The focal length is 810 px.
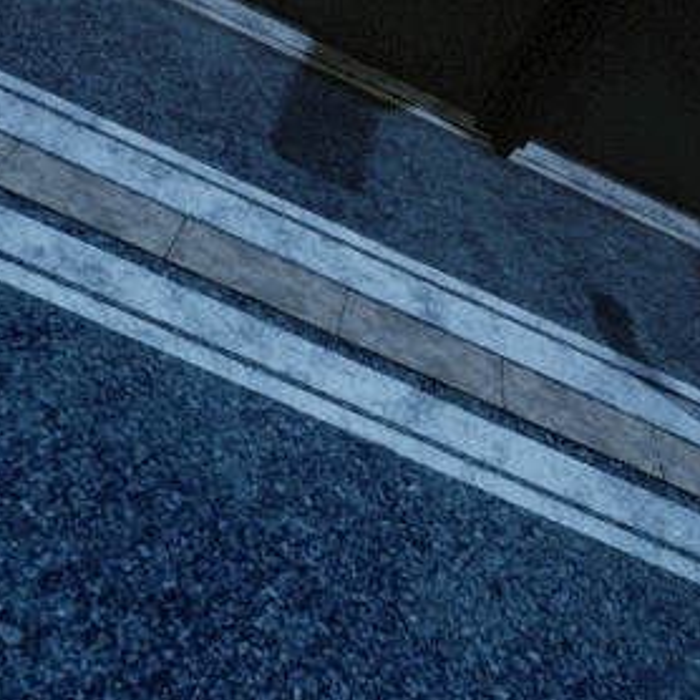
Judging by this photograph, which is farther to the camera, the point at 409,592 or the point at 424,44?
the point at 424,44

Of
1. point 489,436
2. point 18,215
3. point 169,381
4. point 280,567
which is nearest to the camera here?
point 280,567

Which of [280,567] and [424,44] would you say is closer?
[280,567]

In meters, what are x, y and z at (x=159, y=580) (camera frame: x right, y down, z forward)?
(-0.88, 1.07, 3.52)

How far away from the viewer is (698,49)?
9.24 metres

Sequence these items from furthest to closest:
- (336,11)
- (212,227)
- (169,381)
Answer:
(336,11), (212,227), (169,381)

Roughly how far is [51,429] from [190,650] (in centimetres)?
133

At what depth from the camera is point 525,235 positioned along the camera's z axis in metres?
7.92

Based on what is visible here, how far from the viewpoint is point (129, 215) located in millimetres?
5422

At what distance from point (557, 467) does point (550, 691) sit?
174 cm

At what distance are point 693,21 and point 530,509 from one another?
20.4 ft

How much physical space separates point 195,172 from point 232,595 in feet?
11.9

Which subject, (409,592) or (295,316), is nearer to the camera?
(409,592)

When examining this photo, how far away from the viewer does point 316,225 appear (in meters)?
6.43

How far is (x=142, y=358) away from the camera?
4.51 metres

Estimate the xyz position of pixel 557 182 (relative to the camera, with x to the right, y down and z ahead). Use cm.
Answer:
(210, -169, 922)

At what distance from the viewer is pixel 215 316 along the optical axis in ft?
16.7

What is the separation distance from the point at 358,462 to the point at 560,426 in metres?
1.79

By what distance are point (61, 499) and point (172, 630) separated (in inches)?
32.2

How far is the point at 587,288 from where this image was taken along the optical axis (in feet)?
25.2

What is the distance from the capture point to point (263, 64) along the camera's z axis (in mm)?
8221

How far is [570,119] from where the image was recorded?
384 inches

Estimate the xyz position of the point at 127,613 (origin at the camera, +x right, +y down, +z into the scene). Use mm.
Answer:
(-979, 1161, 3327)
